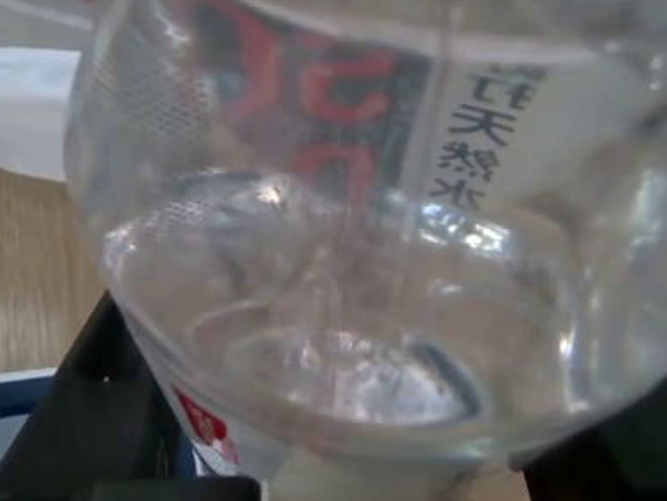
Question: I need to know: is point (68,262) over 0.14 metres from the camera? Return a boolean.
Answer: True

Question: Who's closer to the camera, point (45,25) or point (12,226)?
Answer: Point (12,226)

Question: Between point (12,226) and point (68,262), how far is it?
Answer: About 0.032 metres

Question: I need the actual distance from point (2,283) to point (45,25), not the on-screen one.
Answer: About 0.175 metres

